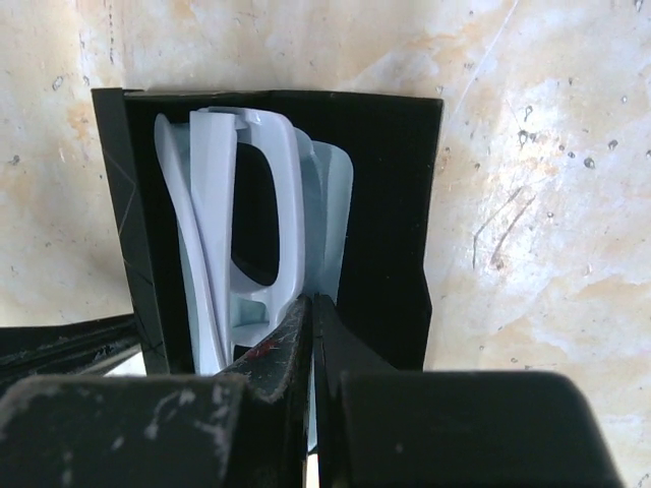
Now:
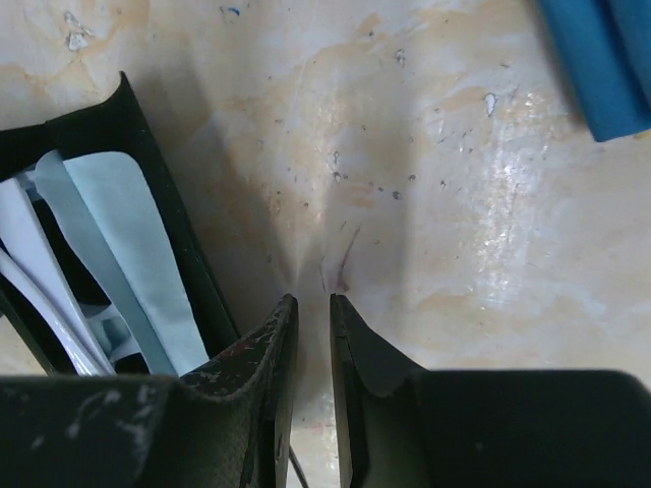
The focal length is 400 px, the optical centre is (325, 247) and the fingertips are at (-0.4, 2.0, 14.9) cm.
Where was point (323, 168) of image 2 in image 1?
[509, 124]
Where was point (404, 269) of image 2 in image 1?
[575, 249]
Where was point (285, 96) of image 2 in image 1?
[484, 35]
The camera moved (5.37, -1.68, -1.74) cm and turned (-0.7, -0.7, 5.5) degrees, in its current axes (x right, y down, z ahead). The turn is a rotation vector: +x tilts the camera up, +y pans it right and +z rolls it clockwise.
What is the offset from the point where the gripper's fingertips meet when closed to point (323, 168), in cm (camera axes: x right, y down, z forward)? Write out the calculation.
In image 1: (509, 124)
Lens distortion: small
With the camera's turn undone = (509, 124) rotated by (0.7, 0.7, -5.5) degrees = (503, 100)
Parallax in x = 503 − 323 = 180 px
Pixels from centre = 503 − 325 = 178 px
Depth = (focal length × move right − pixels from centre × move ahead) / parallax = (400 × 5.37 − 178 × (-1.74)) / 180 = (2148 − (-309.72)) / 180 = 2457.72 / 180 = 13.7 cm
Right of the camera = (x − centre x) × depth / focal length = (323 − 325) × 13.7 / 400 = -0.1 cm
Down from the camera = (y − centre y) × depth / focal length = (168 − 247) × 13.7 / 400 = -2.7 cm
Offset = (right, down, depth) − fingertips = (-0.1, -2.7, 13.7) − (-0.4, 2.0, 14.9) = (0.3, -4.7, -1.2) cm
Would the fingertips close on that exact spot? no
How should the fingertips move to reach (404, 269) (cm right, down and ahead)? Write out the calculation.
In image 1: (575, 249)
Lens distortion: small
With the camera's turn undone = (575, 249) rotated by (0.7, 0.7, -5.5) degrees = (581, 220)
Parallax in x = 581 − 404 = 177 px
Pixels from centre = 581 − 325 = 256 px
Depth = (focal length × move right − pixels from centre × move ahead) / parallax = (400 × 5.37 − 256 × (-1.74)) / 177 = (2148 − (-445.44)) / 177 = 2593.44 / 177 = 14.7 cm
Right of the camera = (x − centre x) × depth / focal length = (404 − 325) × 14.7 / 400 = 2.9 cm
Down from the camera = (y − centre y) × depth / focal length = (269 − 247) × 14.7 / 400 = 0.8 cm
Offset = (right, down, depth) − fingertips = (2.9, 0.8, 14.7) − (-0.4, 2.0, 14.9) = (3.3, -1.2, -0.2) cm
Would the fingertips close on that exact spot? maybe
